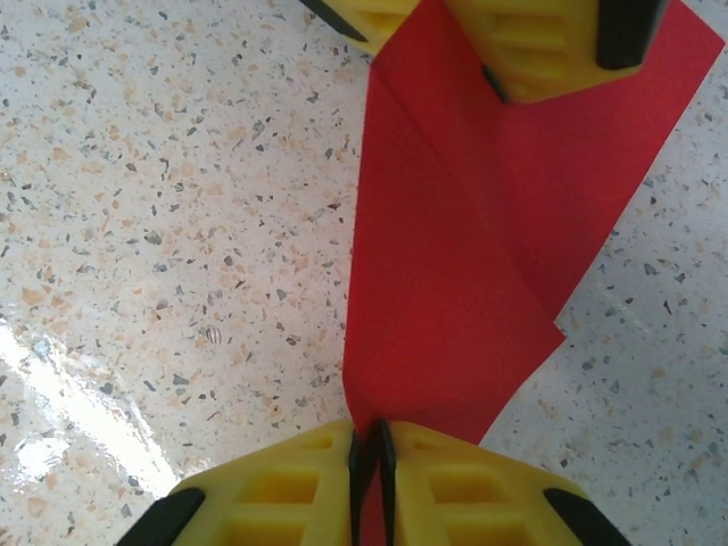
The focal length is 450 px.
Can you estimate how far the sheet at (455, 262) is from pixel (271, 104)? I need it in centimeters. 6.8 cm
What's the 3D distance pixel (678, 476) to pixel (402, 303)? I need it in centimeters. 9.2 cm
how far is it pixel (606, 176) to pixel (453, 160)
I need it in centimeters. 5.0 cm
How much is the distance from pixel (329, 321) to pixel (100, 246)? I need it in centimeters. 6.3 cm
